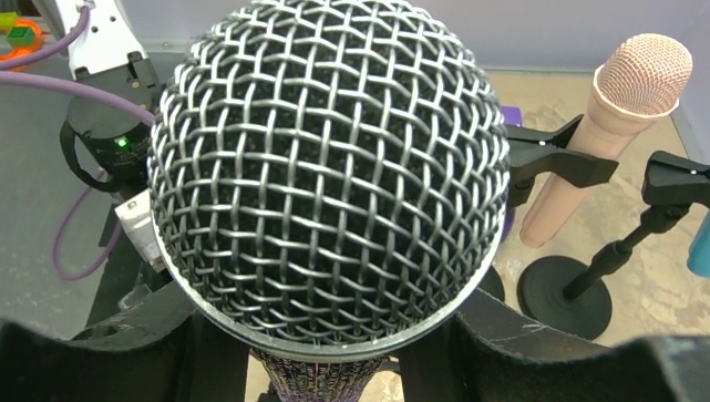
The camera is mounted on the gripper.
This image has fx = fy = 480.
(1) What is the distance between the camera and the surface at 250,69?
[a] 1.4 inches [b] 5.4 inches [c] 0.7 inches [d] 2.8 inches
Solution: d
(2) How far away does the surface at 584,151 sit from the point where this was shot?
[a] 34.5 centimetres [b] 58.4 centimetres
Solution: a
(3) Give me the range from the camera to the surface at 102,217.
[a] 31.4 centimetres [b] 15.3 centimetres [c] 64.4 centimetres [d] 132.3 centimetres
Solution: c
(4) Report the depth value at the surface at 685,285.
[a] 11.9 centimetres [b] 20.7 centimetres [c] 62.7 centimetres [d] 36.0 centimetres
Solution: c
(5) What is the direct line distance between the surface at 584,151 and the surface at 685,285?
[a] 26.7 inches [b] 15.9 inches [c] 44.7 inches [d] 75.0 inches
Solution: b
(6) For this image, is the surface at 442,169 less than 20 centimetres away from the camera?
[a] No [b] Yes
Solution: b
